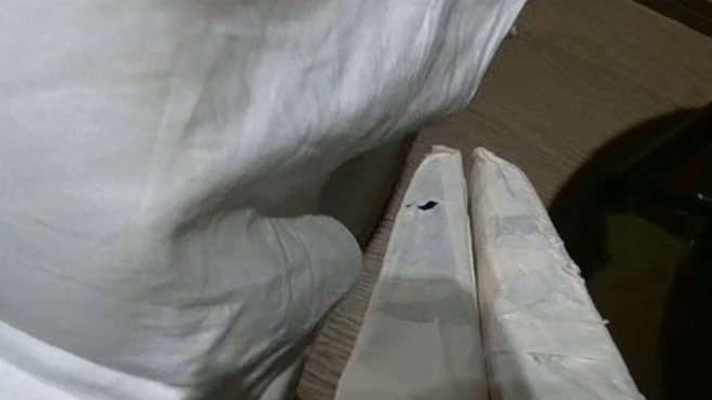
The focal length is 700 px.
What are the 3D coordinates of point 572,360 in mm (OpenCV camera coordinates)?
(26, 19, 82)

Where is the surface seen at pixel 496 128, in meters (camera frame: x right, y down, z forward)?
(0.162, -0.082, 0.799)

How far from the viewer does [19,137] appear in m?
0.142

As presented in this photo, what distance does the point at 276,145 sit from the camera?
0.170 m

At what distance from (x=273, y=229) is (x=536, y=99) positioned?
64.6 cm

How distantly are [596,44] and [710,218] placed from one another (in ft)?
0.789

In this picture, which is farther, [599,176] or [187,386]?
[599,176]

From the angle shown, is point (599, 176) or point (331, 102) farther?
point (599, 176)

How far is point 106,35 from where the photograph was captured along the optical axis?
0.139 metres

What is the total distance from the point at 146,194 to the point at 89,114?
0.020 meters

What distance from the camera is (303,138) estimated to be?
0.176 meters

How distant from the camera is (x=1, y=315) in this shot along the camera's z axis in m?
0.171

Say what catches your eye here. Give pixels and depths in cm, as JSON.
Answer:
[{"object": "white bedding", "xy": [32, 81], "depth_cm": 13.9}]

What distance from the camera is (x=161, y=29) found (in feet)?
0.472

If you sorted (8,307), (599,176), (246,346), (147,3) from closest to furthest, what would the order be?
(147,3) < (8,307) < (246,346) < (599,176)

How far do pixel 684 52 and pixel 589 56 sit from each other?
0.360 feet

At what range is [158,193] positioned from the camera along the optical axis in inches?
5.97

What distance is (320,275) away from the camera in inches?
9.27
